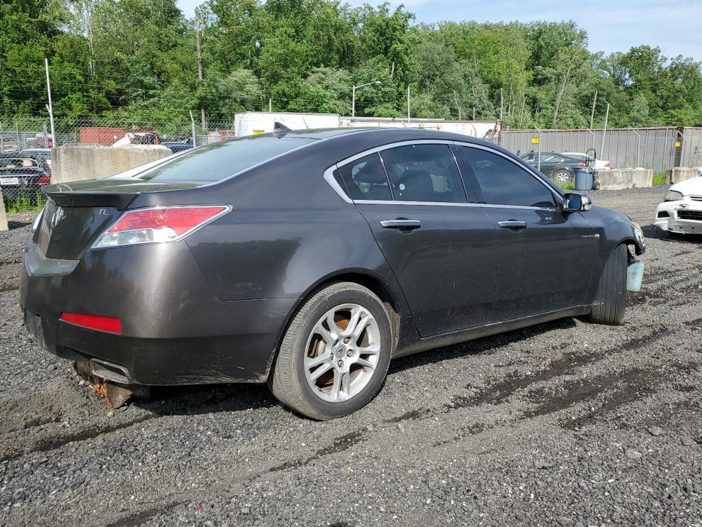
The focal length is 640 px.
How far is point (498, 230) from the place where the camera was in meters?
4.21

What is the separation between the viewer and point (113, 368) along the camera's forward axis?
2994 mm

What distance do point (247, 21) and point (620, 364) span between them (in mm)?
71770

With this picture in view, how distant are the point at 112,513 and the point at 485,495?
1.57 meters

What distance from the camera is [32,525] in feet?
8.26

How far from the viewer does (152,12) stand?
75.0 m

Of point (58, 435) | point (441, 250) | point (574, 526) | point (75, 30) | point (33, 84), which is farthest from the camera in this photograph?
point (75, 30)

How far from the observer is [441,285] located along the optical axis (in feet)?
12.7

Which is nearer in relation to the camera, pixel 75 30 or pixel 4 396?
pixel 4 396

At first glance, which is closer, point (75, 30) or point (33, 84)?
point (33, 84)

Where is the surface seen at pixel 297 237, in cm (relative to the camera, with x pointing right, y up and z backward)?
(-27, 13, -320)

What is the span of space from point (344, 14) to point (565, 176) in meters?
52.8

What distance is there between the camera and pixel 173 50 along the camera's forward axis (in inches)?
2801

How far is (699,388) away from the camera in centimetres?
406

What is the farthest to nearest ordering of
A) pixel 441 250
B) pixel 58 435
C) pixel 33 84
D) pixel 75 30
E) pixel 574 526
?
pixel 75 30
pixel 33 84
pixel 441 250
pixel 58 435
pixel 574 526

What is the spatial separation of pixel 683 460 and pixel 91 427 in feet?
9.78

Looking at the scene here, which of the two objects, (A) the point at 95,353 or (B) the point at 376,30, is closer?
(A) the point at 95,353

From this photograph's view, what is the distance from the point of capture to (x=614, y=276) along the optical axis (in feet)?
16.9

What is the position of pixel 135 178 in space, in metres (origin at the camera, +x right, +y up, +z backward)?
(-1.24, 0.49, -3.68)

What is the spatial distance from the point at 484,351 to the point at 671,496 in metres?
2.02

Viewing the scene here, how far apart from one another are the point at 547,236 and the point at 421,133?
3.95ft

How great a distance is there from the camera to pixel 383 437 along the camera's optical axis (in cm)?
331

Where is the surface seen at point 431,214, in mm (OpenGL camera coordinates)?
(490, 298, -3871)
